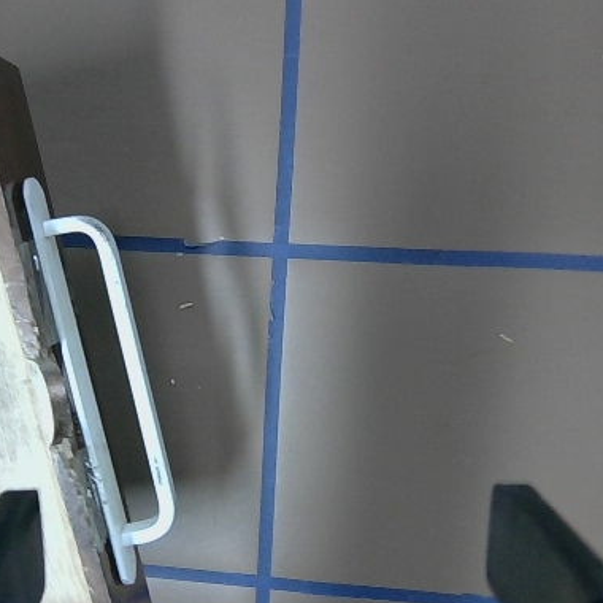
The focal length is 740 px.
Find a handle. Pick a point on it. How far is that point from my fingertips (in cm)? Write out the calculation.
Where the fingertips would meet: pixel (264, 502), depth ≈ 15.9 cm
Handle: pixel (140, 532), depth ≈ 36.5 cm
Ahead = object depth - fingertip depth = 36.5 - 15.9 = 20.6 cm
Right of the fingertips ≈ -4.6 cm
Down from the fingertips ≈ 6.4 cm
Total distance = √(ahead² + right² + down²) = √(20.6² + (-4.6)² + 6.4²) = 22.1 cm
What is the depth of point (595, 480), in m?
0.480
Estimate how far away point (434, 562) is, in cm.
50.6
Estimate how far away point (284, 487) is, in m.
0.509
